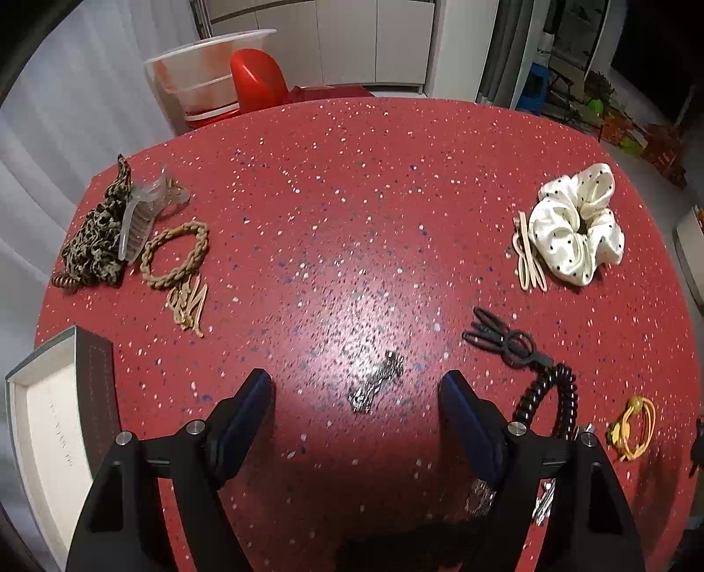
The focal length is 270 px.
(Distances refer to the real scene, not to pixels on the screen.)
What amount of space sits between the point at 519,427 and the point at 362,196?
0.16 metres

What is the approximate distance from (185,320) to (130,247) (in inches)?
3.12

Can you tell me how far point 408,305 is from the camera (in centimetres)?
14.0

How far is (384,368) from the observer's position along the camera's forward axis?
0.418 ft

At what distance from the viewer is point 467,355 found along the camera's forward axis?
12.9cm

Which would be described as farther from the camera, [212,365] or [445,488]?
[212,365]

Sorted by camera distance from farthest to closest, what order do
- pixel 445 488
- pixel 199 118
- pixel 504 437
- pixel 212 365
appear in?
pixel 199 118
pixel 212 365
pixel 445 488
pixel 504 437

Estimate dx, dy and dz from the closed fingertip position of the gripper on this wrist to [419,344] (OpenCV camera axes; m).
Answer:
(0.033, -0.013, 0.001)

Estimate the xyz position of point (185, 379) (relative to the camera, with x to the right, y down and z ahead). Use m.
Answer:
(-0.094, 0.044, 0.125)

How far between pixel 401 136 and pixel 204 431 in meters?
0.24

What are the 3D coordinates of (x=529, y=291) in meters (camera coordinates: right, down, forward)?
(0.107, -0.006, 0.142)

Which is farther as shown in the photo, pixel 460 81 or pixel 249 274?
pixel 460 81

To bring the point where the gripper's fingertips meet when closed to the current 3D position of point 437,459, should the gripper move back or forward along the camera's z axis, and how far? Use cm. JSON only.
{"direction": "back", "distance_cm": 2.1}

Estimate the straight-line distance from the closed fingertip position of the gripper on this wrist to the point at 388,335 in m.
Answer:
0.02

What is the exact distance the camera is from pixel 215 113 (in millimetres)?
681

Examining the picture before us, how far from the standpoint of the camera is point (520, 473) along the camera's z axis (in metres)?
0.05

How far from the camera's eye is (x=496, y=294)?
0.464 ft

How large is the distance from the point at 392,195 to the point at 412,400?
127mm

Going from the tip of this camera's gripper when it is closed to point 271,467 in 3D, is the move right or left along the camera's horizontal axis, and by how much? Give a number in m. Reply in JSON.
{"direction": "left", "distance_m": 0.040}

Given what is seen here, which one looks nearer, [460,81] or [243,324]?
[243,324]

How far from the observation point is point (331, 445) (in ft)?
0.37

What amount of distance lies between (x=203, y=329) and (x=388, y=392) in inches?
4.18

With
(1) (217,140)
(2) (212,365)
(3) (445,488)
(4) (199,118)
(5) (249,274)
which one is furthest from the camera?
(4) (199,118)

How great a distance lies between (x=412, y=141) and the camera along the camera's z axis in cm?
19.7

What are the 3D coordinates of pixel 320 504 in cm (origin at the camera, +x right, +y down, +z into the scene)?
(-1.6, 9.6, 10.2)

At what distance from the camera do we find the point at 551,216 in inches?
5.37

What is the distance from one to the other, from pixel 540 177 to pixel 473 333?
0.18 meters
